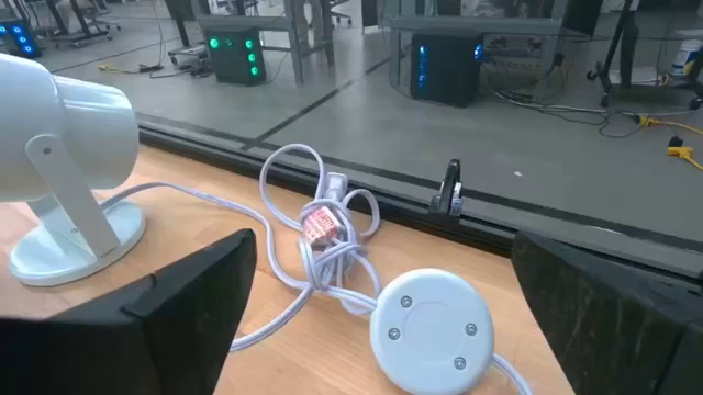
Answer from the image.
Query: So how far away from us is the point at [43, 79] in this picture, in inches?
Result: Roughly 9.9 in
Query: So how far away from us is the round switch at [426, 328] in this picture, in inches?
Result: Roughly 8.0 in
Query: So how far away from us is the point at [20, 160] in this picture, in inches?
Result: Roughly 9.3 in
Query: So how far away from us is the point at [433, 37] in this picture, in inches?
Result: Roughly 100.5 in
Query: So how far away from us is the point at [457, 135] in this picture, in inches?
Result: Roughly 82.8 in
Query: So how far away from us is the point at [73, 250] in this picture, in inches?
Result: Roughly 11.8 in
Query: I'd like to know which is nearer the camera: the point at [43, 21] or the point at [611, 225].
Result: The point at [611, 225]
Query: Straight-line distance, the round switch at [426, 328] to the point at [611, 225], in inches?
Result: Roughly 60.7 in
